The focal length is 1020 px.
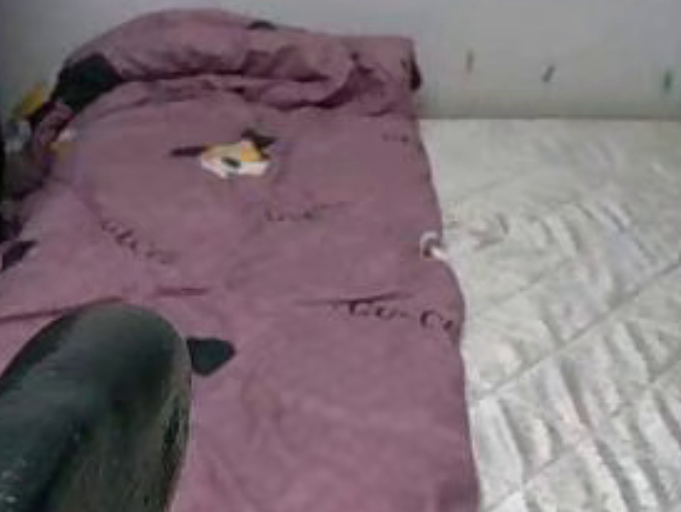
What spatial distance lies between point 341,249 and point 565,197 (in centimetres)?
34.2

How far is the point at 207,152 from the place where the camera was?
1248mm

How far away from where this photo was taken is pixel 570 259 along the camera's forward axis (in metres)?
1.064

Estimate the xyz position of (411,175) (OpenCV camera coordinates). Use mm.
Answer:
(86, -95, 1209)

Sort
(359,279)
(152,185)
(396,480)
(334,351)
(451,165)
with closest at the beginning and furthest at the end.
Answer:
1. (396,480)
2. (334,351)
3. (359,279)
4. (152,185)
5. (451,165)

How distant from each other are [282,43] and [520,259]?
19.89 inches

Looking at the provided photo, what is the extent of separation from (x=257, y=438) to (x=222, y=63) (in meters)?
0.753

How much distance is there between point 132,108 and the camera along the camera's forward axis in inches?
53.30

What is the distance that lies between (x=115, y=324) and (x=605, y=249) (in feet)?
3.400

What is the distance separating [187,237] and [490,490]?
46.3 centimetres

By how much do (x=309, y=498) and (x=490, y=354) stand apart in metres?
0.274

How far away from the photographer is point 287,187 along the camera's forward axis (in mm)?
1164

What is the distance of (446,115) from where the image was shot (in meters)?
1.505

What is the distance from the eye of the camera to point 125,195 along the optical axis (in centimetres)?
113.0

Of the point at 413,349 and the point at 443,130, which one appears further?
the point at 443,130

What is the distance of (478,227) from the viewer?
44.83 inches

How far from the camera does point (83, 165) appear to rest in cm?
122.0

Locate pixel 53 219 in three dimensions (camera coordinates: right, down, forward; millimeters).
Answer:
(-295, -36, 1090)

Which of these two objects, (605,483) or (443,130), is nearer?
(605,483)

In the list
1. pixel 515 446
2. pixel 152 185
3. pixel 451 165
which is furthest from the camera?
pixel 451 165

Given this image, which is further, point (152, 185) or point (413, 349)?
point (152, 185)

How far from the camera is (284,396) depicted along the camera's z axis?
2.607ft

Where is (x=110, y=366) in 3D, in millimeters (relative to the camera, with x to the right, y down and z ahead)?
(-19, 9, 86)
